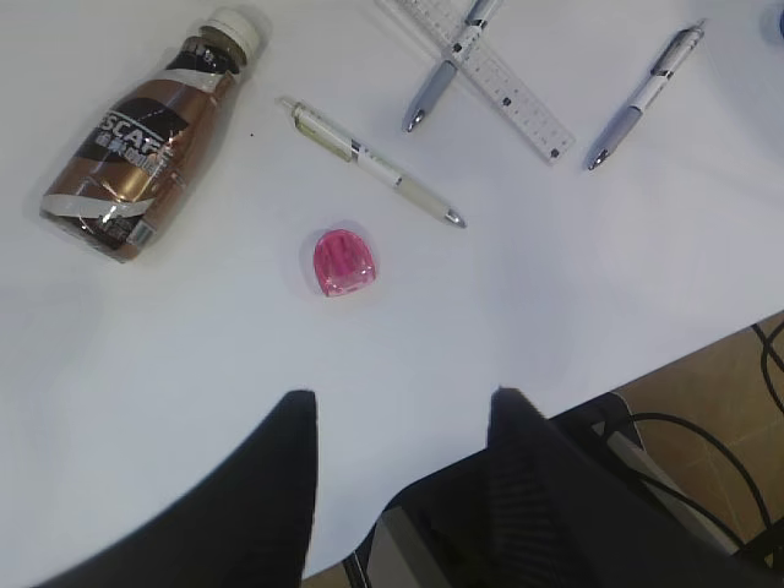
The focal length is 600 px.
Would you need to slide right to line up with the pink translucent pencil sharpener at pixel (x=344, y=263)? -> nope
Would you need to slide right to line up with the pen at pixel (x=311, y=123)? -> nope
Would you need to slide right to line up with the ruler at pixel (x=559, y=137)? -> yep
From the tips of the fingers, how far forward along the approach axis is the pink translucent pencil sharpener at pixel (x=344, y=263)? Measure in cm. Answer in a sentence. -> The remaining forward travel before the fingers are even with the pink translucent pencil sharpener at pixel (x=344, y=263) is 25.9 centimeters.
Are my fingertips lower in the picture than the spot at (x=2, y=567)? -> Nope.
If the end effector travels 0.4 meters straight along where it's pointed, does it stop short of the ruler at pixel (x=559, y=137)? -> nope
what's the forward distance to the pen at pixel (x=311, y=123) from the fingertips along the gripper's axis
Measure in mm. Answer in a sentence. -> For the fingertips to be even with the pen at pixel (x=311, y=123), the arm must advance 305 millimeters.
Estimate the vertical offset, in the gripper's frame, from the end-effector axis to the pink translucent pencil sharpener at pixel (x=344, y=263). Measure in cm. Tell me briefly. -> Move 5.9 centimeters down.
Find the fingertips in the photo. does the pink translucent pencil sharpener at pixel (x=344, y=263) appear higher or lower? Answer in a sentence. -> In the photo, the pink translucent pencil sharpener at pixel (x=344, y=263) appears higher than the fingertips.
